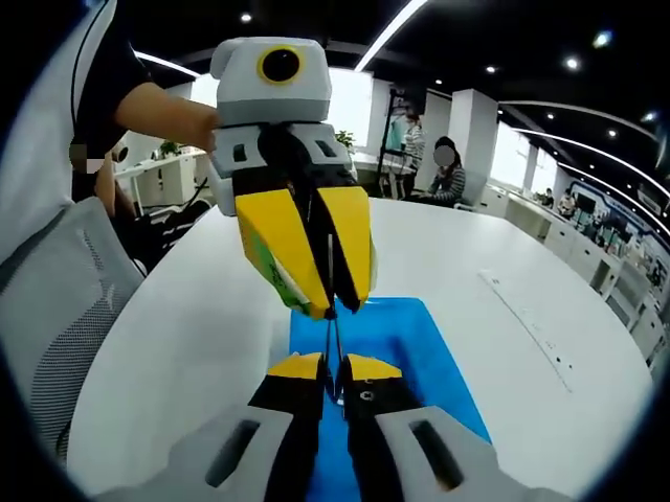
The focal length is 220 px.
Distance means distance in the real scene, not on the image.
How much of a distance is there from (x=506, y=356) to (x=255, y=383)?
281 mm

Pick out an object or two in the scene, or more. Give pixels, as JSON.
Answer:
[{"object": "slim metal tweezers", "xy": [339, 347]}]

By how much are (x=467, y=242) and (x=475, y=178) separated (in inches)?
68.32

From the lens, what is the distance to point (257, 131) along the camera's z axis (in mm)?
115

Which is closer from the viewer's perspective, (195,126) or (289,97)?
(289,97)

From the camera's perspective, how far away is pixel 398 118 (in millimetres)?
1585

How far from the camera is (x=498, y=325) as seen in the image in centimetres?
24.0

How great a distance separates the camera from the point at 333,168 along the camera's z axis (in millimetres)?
101

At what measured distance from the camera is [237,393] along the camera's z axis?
0.14 meters

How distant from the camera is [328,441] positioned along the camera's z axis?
120 mm

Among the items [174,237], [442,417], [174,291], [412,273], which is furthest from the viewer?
[174,237]

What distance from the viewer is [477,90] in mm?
2533

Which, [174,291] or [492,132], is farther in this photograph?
[492,132]

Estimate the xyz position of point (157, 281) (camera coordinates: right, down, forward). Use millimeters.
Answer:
(-259, 38, 242)

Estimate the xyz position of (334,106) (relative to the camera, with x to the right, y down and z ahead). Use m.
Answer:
(-0.037, -2.866, 3.542)

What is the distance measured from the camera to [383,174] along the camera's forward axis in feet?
6.94

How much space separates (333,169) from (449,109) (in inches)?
205.95

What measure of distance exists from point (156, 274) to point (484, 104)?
478.0 centimetres
